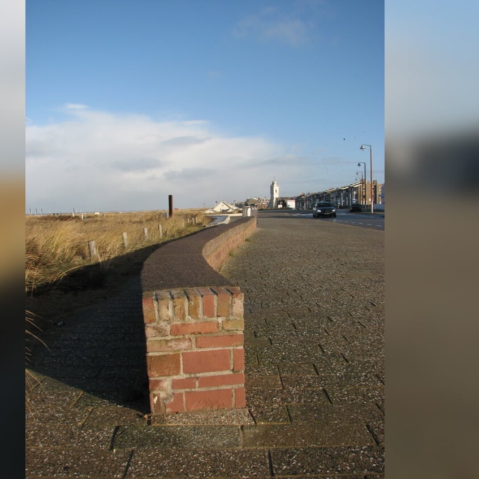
**Question:** Measure the straight-line distance from the concrete paving slab at pixel 306,435 to the red brick at pixel 220,340. Answer in m.
**Answer:** 0.52

**Question:** Need the concrete paving slab at pixel 306,435's length. Answer in m.
**Answer:** 0.52

**Question:** Estimate depth: the red brick at pixel 220,340. Answer in m.
**Answer:** 2.14

